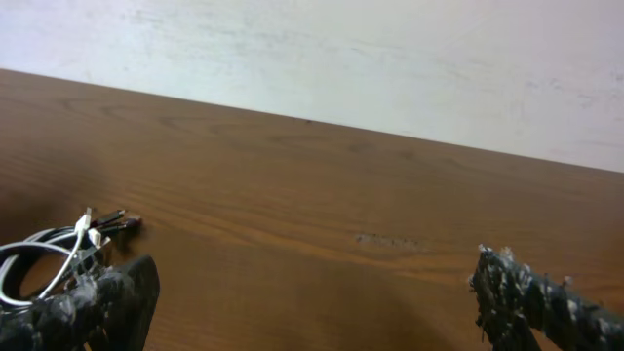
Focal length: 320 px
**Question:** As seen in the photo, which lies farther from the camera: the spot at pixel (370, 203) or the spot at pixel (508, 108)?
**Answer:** The spot at pixel (508, 108) is more distant.

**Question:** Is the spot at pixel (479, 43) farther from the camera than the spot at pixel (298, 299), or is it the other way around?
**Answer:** The spot at pixel (479, 43) is more distant.

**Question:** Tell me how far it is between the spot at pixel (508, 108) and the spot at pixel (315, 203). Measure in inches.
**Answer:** About 15.4 inches apart.

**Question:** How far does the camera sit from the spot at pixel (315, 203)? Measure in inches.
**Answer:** The camera is 15.4 inches from the spot at pixel (315, 203).

